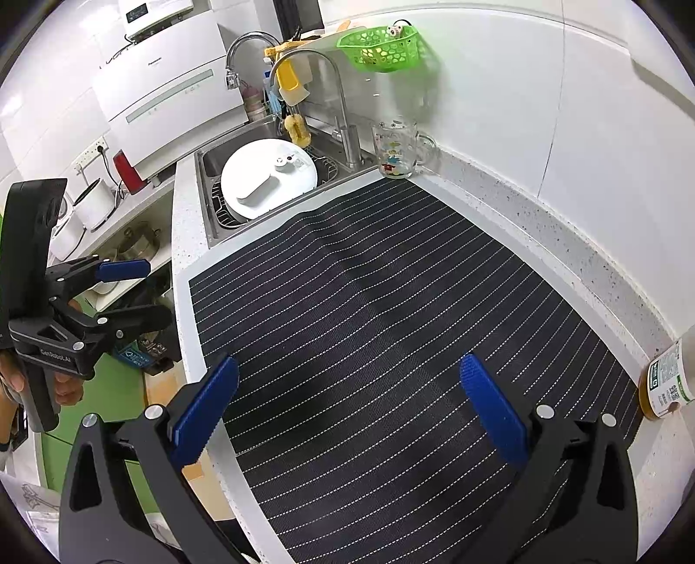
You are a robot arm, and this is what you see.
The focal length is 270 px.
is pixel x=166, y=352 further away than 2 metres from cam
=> no
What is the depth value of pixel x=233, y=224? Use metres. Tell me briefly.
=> Looks like 0.510 metres.
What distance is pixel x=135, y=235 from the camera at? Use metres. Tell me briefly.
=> The depth is 1.111 metres.
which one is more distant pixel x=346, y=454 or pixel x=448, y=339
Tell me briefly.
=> Pixel x=448, y=339, it's more distant.
